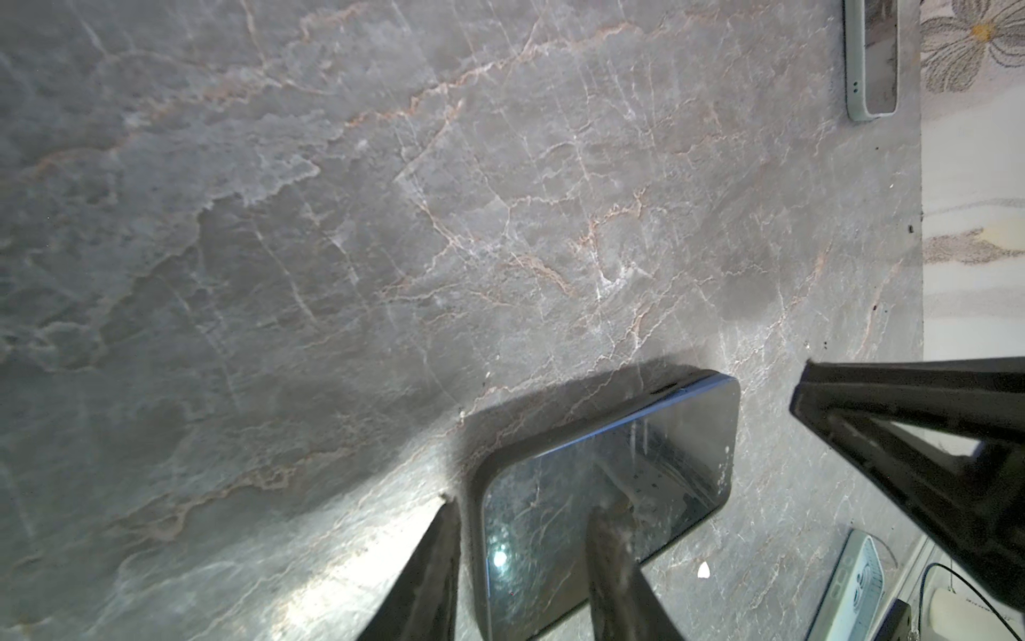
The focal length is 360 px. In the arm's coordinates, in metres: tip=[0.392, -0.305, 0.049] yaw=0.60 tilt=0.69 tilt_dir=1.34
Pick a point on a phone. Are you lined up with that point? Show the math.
Phone: pixel (646, 461)
Going straight down, the gripper lands at: (471, 474)
Error right in the picture ≈ 0.078 m
Error up in the picture ≈ -0.010 m, after correcting for the viewing angle (in raw pixels, the point is above the landing spot)
Picture right, in the arm's axes = (cos(yaw), sin(yaw)) = (cos(0.60), sin(0.60)) = (0.825, 0.565)
Picture up, in the arm's axes = (-sin(yaw), cos(yaw)) = (-0.565, 0.825)
Move = error right × picture right + error up × picture up = 0.078 × (0.825, 0.565) + (-0.010) × (-0.565, 0.825) = (0.070, 0.036) m
Goal = tip + move = (0.392, -0.305) + (0.070, 0.036) = (0.462, -0.269) m
Length of the move = √(0.070² + 0.036²) = 0.079 m
Lined up (within 0.02 m)? 0.079 ≥ 0.02, so no
